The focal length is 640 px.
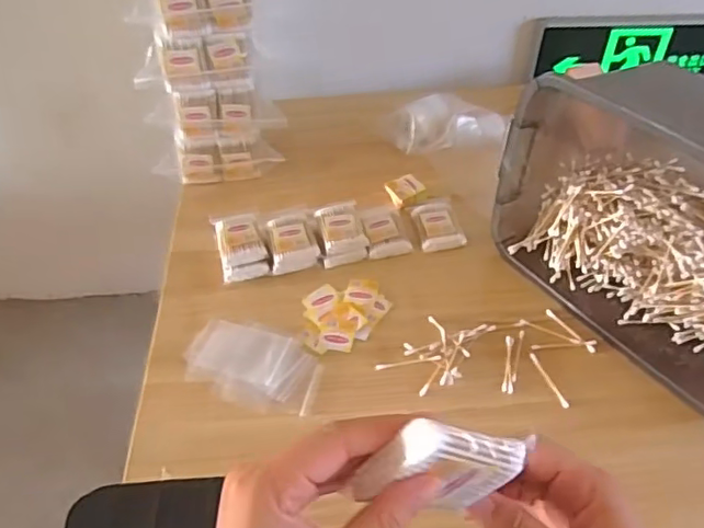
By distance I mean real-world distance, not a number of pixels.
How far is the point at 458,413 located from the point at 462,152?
1.471 ft

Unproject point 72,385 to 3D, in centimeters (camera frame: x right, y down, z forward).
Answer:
(-55.2, 24.0, 126.2)

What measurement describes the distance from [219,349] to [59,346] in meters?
0.693

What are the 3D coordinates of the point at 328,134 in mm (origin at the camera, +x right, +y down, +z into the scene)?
(-36, -200, 980)

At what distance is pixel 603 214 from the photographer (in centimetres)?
76.3

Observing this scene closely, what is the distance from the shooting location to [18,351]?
4.056 ft

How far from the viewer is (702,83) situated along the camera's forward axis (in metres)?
0.735

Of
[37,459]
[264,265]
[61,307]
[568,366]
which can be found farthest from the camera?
[61,307]

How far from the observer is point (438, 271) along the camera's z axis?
80.1 cm

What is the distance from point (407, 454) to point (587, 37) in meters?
0.974

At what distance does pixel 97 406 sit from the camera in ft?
4.167

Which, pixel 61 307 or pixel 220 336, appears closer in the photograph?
pixel 220 336

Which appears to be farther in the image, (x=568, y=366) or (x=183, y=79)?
(x=183, y=79)

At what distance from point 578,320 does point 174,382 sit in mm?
466

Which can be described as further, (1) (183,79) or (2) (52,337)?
(2) (52,337)

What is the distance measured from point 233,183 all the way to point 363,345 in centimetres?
35.7

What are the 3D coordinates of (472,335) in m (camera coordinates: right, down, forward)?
(0.137, 0.082, 0.727)

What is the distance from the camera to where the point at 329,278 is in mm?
801

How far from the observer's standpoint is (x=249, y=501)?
10.42 inches

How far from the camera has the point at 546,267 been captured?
2.582 ft

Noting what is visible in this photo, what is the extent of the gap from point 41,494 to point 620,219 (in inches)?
42.41

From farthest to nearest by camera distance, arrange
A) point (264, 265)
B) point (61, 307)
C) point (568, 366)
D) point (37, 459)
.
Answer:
point (61, 307), point (37, 459), point (264, 265), point (568, 366)

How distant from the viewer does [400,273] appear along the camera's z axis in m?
0.803
